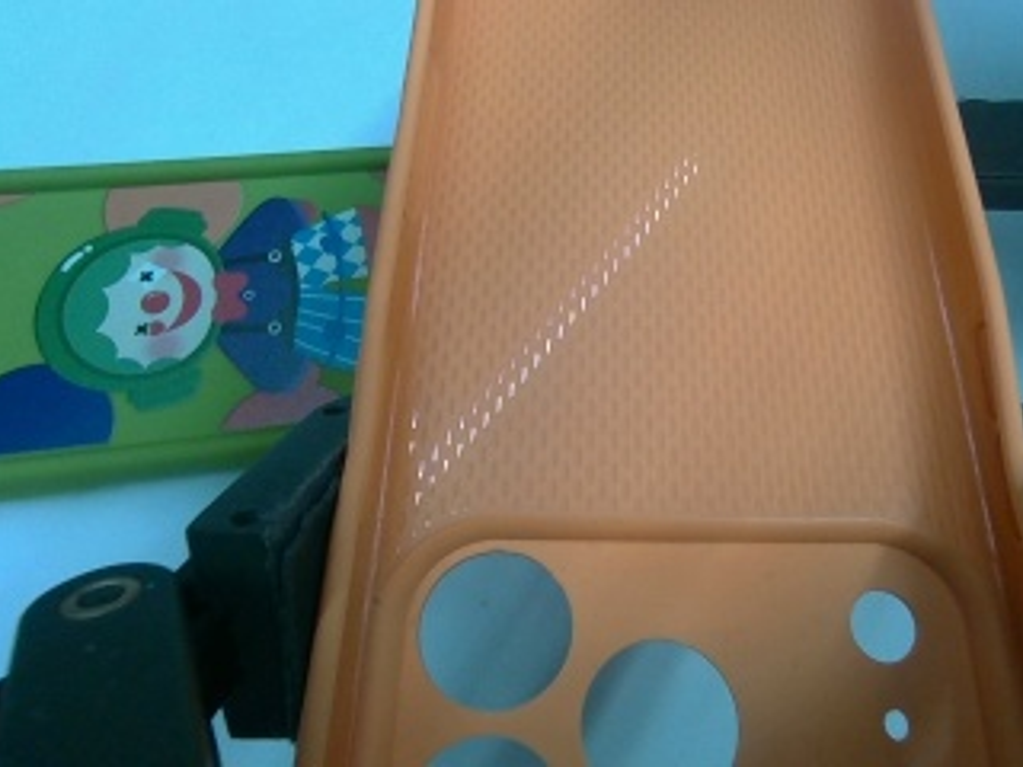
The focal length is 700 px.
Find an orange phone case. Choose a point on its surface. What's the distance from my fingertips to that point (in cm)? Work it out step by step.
Where the fingertips would meet: pixel (669, 429), depth: about 11.4 cm
Orange phone case: pixel (685, 289), depth: about 8.3 cm
Ahead = object depth - fingertip depth = 8.3 - 11.4 = -3.1 cm
Right of the fingertips: about -0.1 cm
Down from the fingertips: about -1.9 cm
Distance = sqrt(ahead^2 + right^2 + down^2) = sqrt((-3.1)^2 + (-0.1)^2 + (-1.9)^2) = 3.6 cm
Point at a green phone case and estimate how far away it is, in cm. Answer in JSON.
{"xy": [126, 349], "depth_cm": 15.0}
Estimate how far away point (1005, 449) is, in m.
0.071
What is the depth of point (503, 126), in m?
0.092
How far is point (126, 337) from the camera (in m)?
0.151
